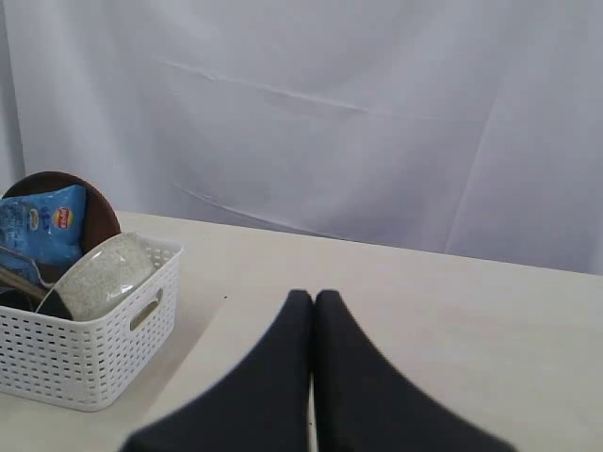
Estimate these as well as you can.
Question: Depth estimate for the spot at (262,182), please.
A. 0.906 m
B. 0.419 m
C. 0.194 m
D. 0.090 m
Answer: A

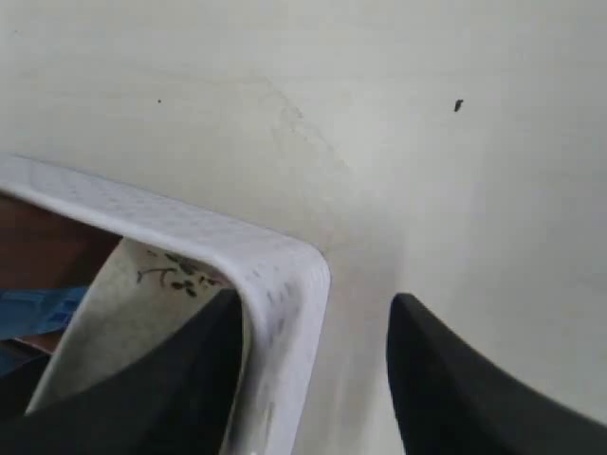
Question: Depth estimate for the spot at (417,334), please.
A. 0.049 m
B. 0.095 m
C. 0.025 m
Answer: B

